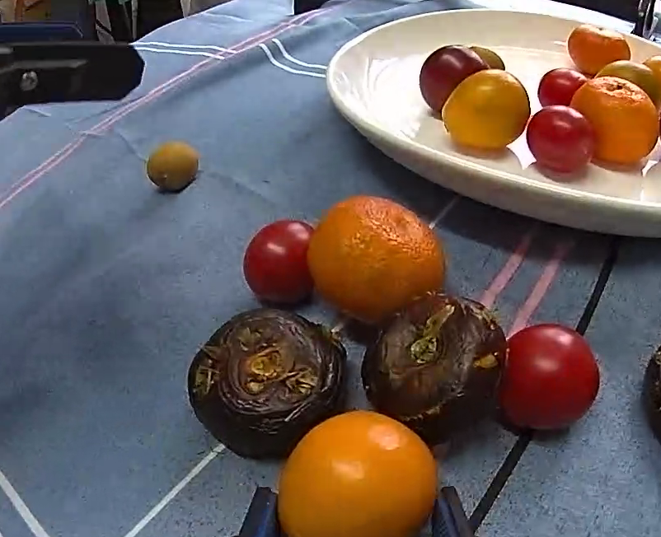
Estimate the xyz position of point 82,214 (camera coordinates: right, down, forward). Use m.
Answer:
(-0.132, -0.034, 0.250)

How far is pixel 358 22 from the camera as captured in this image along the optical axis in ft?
1.351

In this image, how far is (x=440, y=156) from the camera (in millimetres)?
177

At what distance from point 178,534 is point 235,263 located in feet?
0.355

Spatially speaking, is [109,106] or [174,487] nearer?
[174,487]

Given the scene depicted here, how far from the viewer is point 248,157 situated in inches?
10.20

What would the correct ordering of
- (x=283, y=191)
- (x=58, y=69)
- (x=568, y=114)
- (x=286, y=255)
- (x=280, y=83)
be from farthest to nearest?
(x=280, y=83), (x=283, y=191), (x=568, y=114), (x=286, y=255), (x=58, y=69)

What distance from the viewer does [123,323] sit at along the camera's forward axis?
18.4 centimetres

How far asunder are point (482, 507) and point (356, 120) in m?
0.156

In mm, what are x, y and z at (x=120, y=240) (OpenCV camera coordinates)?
(-98, -16, 225)

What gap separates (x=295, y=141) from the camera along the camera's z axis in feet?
0.870

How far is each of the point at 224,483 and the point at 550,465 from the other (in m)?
0.092

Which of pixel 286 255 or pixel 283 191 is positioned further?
pixel 283 191

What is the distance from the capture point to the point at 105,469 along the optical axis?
0.450ft

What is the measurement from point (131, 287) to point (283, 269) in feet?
0.236

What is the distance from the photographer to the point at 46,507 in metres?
0.128

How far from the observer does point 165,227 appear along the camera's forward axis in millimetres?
226

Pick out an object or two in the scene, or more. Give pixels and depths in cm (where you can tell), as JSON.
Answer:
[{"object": "white plate", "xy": [644, 210], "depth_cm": 14.8}, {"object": "thin black cable", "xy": [489, 497]}, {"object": "mandarin", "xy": [376, 257], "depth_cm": 14.9}, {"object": "small yellow-green fruit", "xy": [171, 166], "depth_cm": 24.2}, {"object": "yellow-orange tomato", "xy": [357, 486], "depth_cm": 9.9}]
